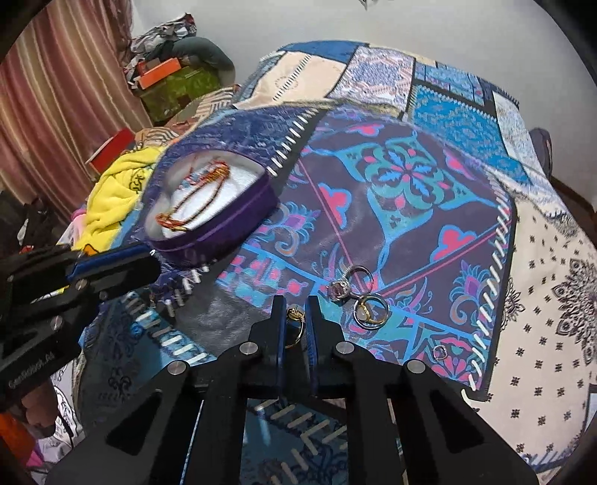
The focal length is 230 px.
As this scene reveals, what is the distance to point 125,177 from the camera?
381 millimetres

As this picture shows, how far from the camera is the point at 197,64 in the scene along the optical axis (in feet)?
3.564

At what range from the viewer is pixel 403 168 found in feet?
0.516

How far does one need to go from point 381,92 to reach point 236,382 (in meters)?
0.540

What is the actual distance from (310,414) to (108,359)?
0.150 meters

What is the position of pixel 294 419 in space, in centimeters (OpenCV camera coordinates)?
(0.2, 9.2, 9.7)

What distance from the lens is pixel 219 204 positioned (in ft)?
0.470

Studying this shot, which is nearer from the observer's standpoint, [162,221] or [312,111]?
[162,221]

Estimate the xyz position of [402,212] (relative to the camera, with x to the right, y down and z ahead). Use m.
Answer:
(0.076, -0.023, 0.145)

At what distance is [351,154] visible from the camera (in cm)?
17.3

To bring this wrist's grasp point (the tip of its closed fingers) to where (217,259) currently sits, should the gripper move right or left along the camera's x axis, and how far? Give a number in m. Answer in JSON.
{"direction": "left", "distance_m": 0.053}

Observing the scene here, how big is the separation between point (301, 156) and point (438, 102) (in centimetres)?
42.3

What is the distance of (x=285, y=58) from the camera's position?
447 mm

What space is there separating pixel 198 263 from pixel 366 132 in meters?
0.180

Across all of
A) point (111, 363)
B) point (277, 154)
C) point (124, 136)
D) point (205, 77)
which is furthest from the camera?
point (205, 77)

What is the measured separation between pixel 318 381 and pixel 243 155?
6.28 inches

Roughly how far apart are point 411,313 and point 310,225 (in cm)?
9.1

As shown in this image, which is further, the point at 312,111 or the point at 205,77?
the point at 205,77

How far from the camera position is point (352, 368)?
0.221ft

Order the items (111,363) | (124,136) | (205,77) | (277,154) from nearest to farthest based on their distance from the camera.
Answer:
(111,363)
(277,154)
(124,136)
(205,77)

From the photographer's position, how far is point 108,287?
0.089 m

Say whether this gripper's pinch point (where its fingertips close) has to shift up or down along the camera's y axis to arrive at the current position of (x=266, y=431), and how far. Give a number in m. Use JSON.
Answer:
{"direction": "down", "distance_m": 0.063}

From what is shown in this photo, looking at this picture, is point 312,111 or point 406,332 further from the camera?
point 312,111

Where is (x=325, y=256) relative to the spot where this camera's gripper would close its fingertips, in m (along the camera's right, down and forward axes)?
(0.021, -0.030, 0.021)

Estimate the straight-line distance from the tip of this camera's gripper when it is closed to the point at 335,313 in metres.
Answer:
0.026

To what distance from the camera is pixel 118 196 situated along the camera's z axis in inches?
14.63

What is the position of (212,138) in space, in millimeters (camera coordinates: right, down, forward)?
(-90, -124, 233)
